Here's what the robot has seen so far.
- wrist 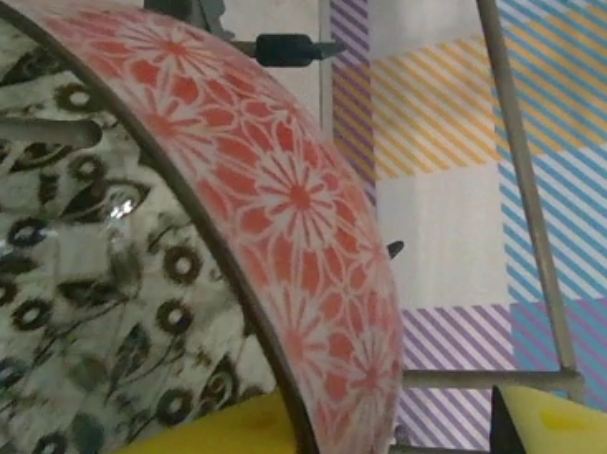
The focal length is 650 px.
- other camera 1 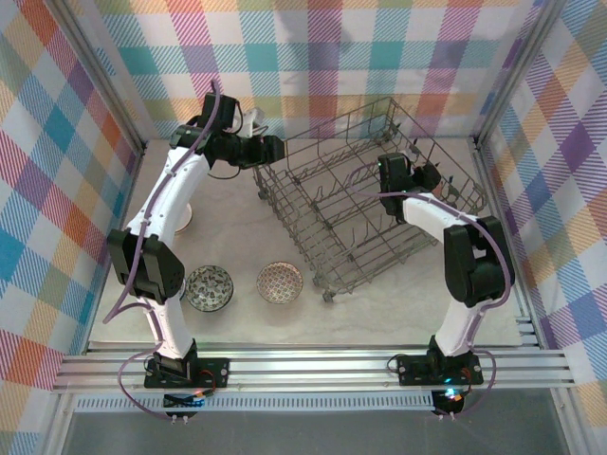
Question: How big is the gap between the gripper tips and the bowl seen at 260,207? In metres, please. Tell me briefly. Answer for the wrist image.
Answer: 0.041 meters.

